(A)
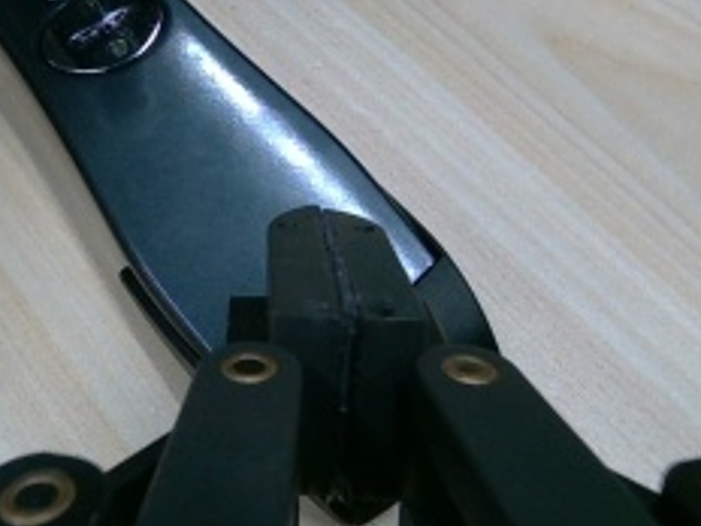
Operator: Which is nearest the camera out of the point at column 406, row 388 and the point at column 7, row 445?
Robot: point at column 406, row 388
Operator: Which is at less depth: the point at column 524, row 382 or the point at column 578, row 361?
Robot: point at column 524, row 382
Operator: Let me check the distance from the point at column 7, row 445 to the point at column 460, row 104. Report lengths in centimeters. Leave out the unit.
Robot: 12
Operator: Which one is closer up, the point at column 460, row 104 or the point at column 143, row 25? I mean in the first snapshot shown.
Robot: point at column 143, row 25
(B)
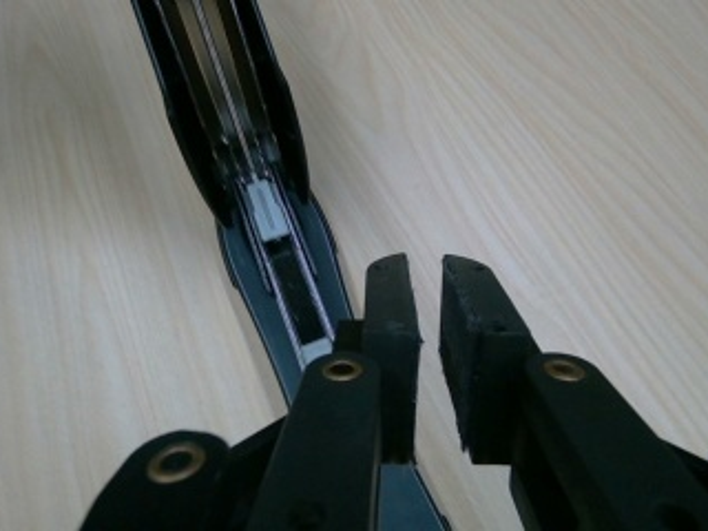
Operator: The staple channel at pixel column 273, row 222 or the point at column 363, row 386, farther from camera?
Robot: staple channel at pixel column 273, row 222
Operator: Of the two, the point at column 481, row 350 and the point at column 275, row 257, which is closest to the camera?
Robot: point at column 481, row 350
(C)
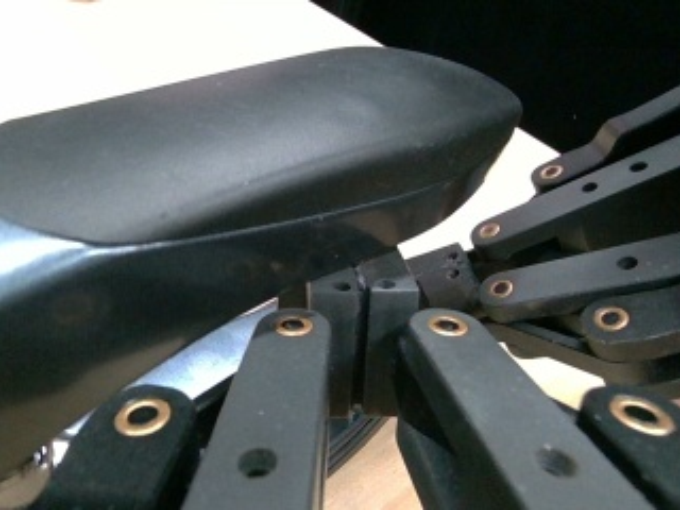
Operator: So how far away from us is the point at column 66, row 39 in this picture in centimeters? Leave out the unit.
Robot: 28
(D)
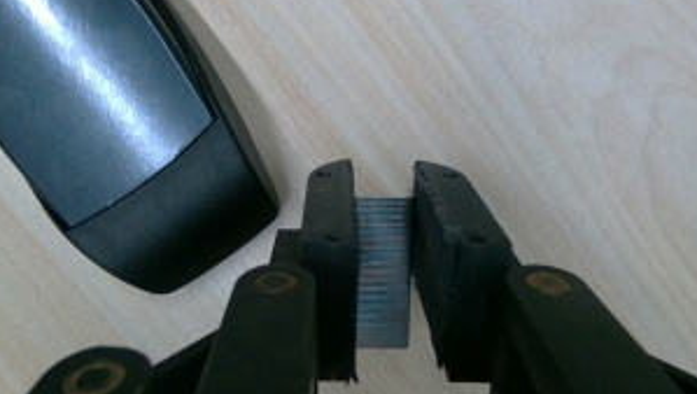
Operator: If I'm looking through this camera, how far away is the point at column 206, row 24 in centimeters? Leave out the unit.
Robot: 13
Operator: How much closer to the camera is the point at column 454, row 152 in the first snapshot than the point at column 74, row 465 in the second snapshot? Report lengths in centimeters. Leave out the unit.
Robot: 6
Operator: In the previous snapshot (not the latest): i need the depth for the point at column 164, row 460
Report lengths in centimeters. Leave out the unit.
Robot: 5
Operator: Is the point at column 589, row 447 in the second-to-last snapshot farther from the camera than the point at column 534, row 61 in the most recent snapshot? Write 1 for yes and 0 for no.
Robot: 0
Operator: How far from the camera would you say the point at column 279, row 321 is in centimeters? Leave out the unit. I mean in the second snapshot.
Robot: 22
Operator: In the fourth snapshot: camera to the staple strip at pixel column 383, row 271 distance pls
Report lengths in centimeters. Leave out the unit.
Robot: 10
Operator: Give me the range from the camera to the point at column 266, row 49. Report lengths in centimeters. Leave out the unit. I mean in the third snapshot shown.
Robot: 35
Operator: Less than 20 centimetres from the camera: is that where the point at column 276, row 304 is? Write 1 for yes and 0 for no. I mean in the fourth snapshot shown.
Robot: 1
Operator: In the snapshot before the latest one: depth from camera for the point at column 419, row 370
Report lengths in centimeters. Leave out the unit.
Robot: 7
